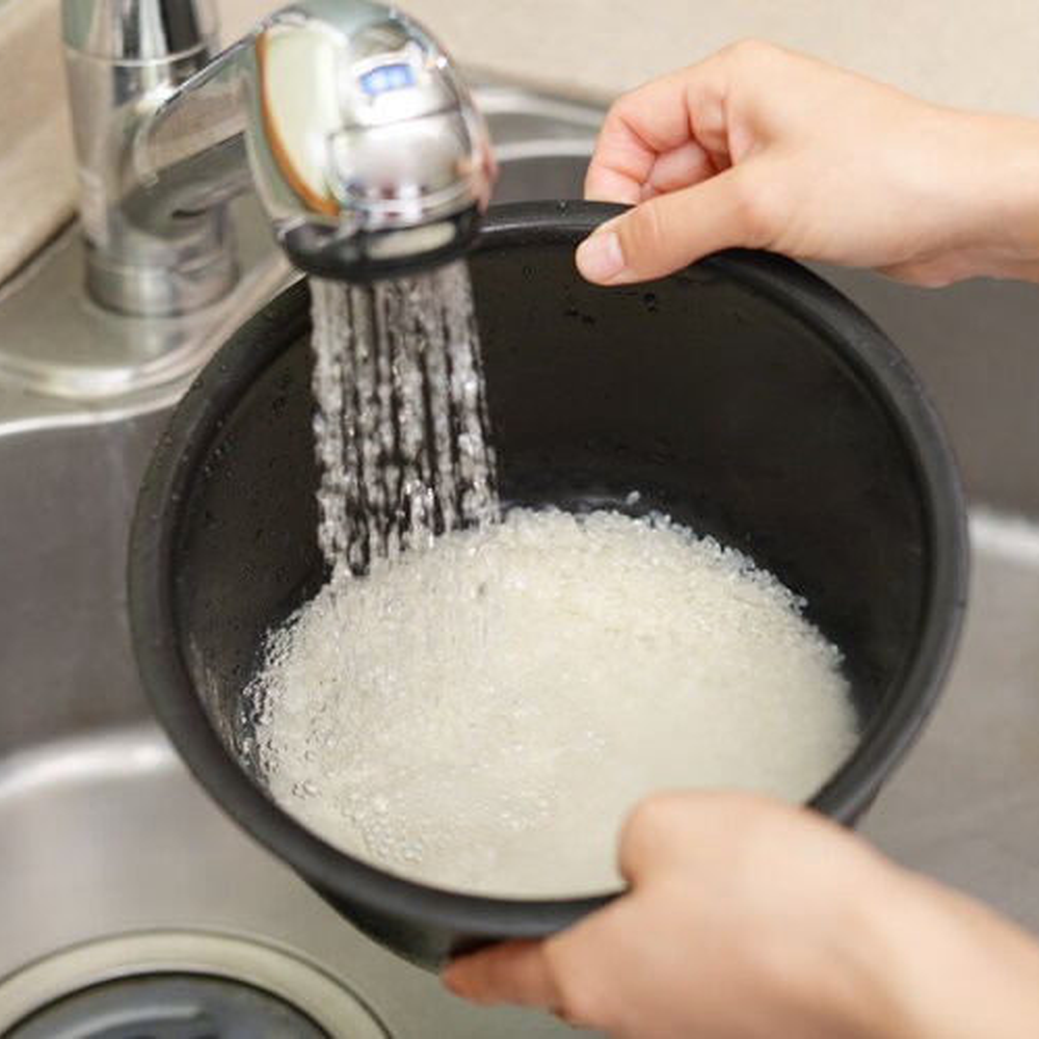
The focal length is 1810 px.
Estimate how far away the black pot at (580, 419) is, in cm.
61.8
